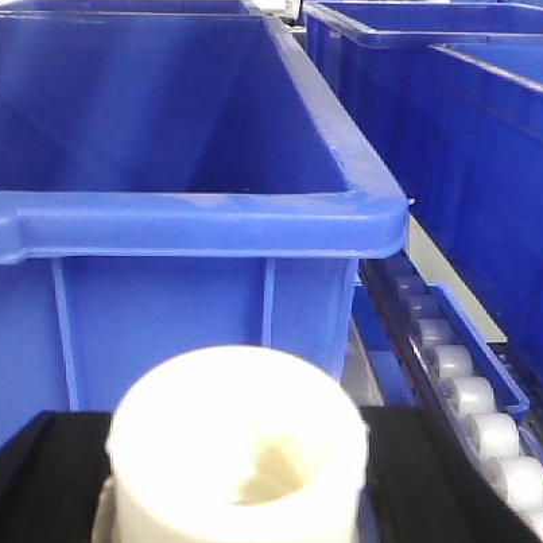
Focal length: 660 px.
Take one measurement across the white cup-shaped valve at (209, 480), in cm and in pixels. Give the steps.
Real size ≈ 3.0 cm
Edges: (115, 480), (363, 480)
Apparent size = 363 − 115 = 248 px
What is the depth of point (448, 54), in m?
0.522
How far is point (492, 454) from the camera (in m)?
0.347
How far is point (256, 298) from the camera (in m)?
0.220
